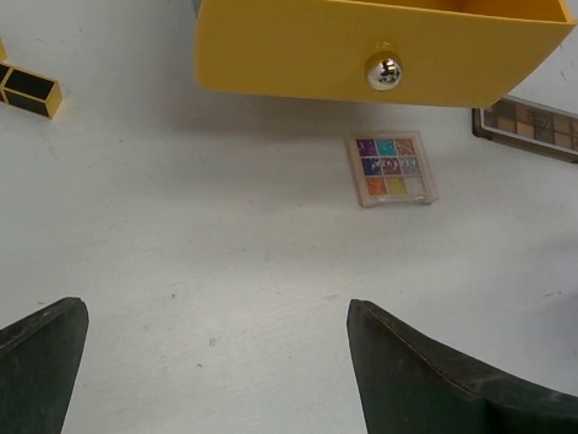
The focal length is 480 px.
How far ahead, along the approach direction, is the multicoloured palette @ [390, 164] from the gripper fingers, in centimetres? 25.5 cm
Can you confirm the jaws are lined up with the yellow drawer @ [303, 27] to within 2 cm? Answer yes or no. no
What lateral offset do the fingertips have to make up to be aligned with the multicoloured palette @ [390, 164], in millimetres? 145 mm to the right
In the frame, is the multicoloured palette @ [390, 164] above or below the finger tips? above
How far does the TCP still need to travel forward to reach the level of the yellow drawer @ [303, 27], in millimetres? 186 mm
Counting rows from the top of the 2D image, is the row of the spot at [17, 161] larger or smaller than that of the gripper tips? smaller
